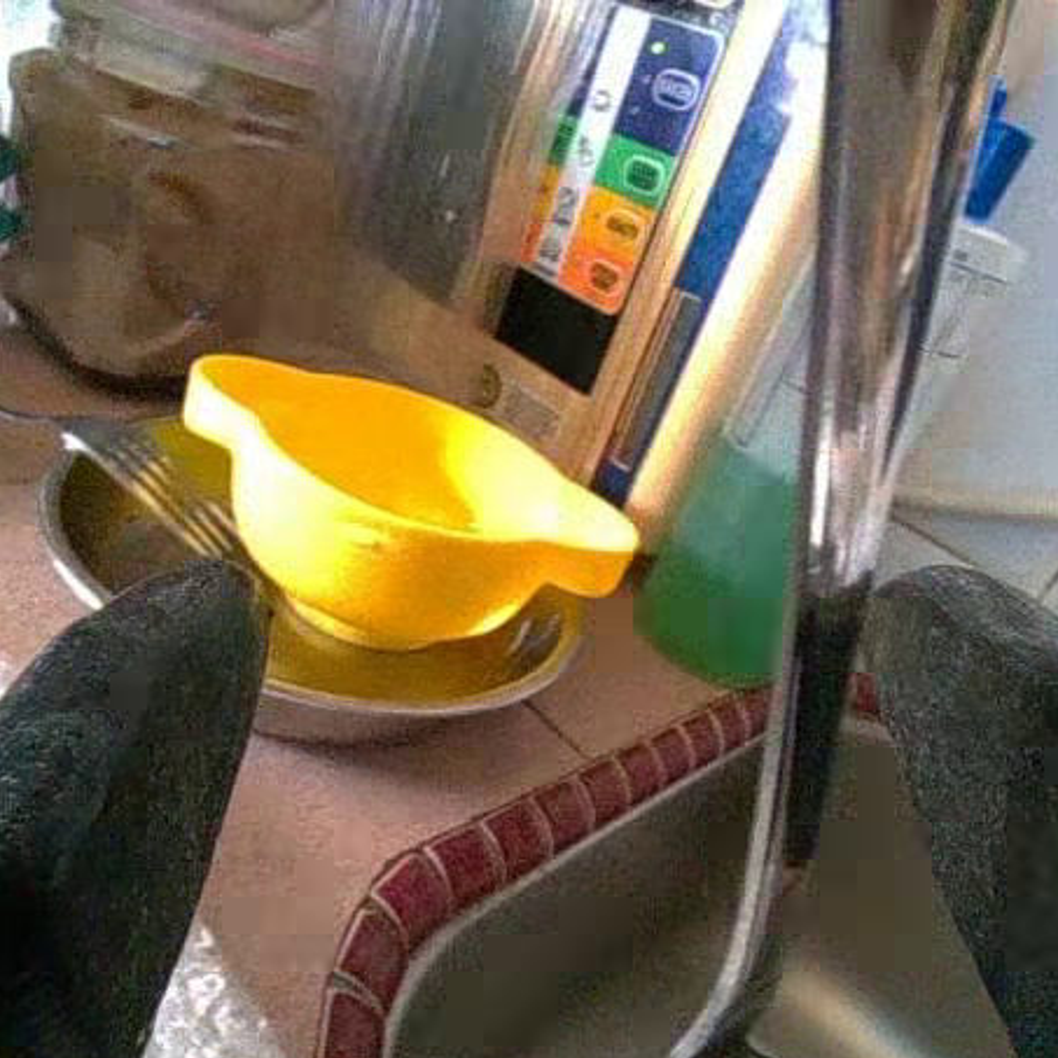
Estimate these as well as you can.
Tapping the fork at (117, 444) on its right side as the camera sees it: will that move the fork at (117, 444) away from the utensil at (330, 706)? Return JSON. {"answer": "yes"}
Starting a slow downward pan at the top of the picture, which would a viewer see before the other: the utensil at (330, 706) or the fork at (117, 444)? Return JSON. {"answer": "the fork"}
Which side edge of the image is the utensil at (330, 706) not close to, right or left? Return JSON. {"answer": "right"}
